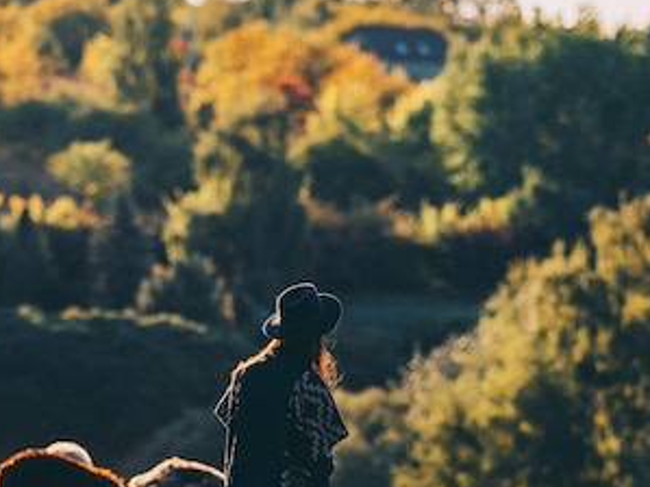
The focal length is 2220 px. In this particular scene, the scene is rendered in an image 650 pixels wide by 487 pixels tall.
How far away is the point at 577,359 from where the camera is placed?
57266mm

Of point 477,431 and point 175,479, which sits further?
point 477,431

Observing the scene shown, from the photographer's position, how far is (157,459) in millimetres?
65338

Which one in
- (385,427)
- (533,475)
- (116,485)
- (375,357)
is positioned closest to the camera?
(116,485)

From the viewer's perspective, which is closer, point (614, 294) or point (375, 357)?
point (614, 294)

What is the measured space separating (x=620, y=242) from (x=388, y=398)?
30.0ft

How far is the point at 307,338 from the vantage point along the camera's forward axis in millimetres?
14255

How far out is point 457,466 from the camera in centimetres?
5322

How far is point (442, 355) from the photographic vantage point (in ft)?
225

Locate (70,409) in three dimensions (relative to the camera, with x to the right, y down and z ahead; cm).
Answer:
(-823, 538, 7161)

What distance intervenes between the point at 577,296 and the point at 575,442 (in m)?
5.94

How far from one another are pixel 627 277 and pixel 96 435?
66.7ft

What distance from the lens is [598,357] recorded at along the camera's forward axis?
57595 millimetres

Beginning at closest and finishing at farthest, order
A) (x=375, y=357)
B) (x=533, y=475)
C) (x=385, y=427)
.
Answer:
(x=533, y=475), (x=385, y=427), (x=375, y=357)

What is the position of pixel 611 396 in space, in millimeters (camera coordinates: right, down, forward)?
(7198, 3847, 55846)

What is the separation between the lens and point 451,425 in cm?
5400

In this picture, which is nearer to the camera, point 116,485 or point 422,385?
point 116,485

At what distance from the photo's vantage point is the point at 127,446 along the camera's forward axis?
70555mm

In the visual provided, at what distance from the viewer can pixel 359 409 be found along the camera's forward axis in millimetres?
62948

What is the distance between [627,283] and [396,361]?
20708mm

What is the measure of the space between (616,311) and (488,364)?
4470 mm

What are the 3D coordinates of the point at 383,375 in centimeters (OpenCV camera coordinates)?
(205, 460, 7765)

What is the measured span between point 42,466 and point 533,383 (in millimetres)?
33352
